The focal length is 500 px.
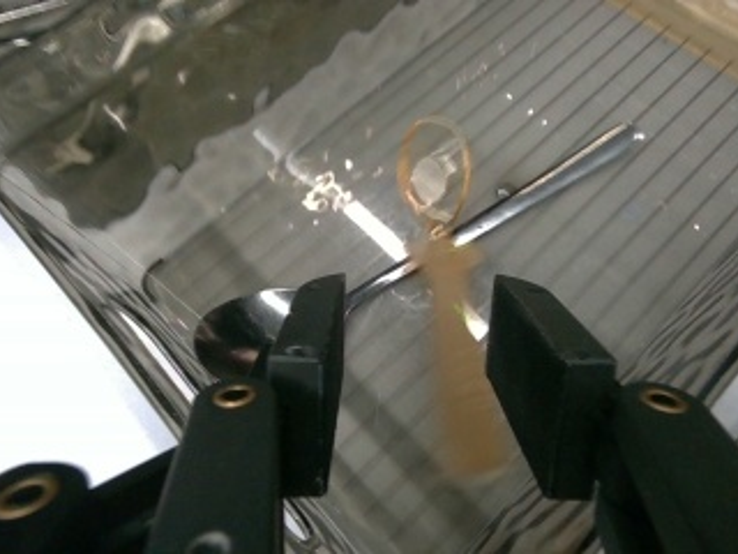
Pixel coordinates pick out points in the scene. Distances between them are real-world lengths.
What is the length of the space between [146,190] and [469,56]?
15.1cm

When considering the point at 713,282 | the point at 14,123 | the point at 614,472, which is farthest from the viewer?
the point at 713,282

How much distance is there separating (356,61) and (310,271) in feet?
0.334

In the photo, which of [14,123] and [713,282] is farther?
[713,282]

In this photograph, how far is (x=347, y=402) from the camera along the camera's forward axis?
17.1 cm

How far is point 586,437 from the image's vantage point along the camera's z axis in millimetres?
73

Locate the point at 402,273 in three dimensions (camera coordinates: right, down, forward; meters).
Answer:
(0.012, -0.001, 0.187)

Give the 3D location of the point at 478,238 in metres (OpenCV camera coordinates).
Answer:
(0.041, -0.014, 0.190)

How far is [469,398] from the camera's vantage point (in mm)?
169

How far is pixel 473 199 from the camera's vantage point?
0.196 m

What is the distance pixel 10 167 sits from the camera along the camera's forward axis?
12.6 cm

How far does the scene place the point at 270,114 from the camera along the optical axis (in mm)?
217

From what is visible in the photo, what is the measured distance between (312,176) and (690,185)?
147 millimetres

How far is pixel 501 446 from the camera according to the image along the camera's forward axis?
6.40 inches

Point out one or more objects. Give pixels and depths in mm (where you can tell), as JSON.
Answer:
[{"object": "shiny metal spoon", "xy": [388, 278], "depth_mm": 187}, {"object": "pale ring-shaped bowl", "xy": [434, 174]}]

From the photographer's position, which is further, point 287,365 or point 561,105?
point 561,105

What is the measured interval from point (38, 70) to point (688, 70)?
0.241 m

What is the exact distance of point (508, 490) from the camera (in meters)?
0.157
